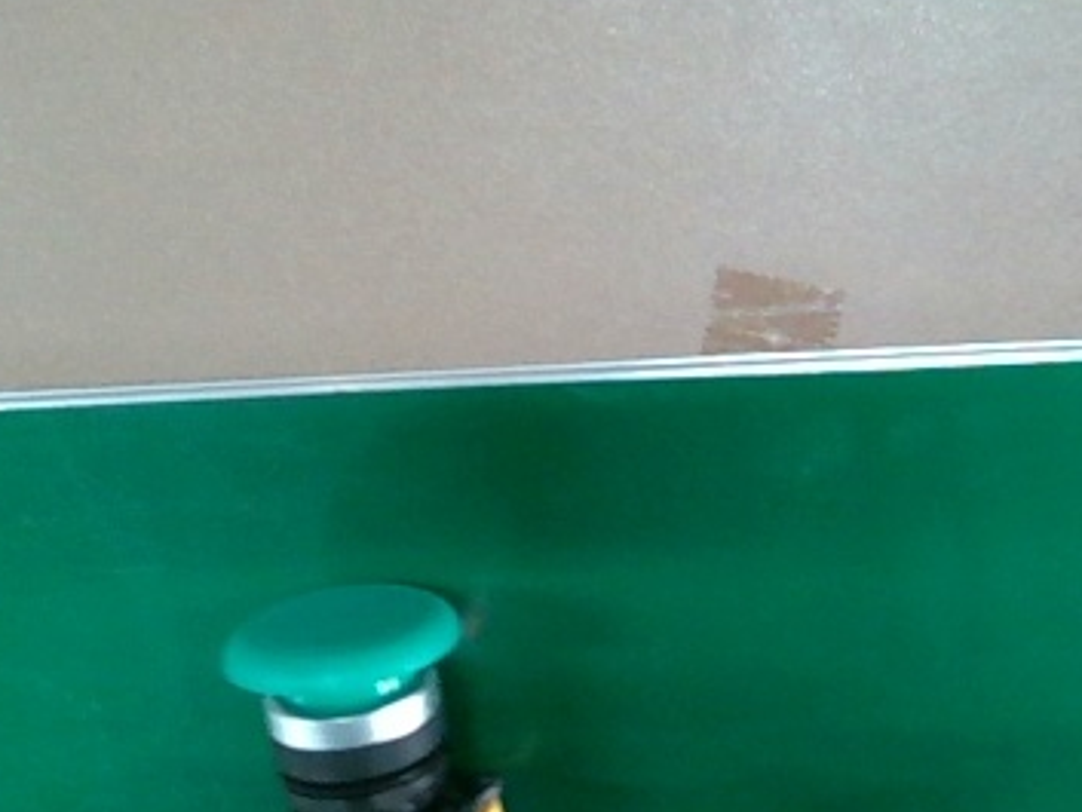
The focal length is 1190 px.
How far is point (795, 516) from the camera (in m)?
0.207
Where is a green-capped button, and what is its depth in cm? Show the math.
Pixel: (344, 651)
Endpoints: (226, 670), (462, 631)
Span in pixels = √((462 - 226)² + (670 - 631)²) = 239 px
Actual span ≈ 4.0 cm
Distance = focal length · actual span / span in pixels = 1190 · 4.0 / 239 = 19.9 cm
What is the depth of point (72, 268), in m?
0.278
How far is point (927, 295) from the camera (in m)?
0.268
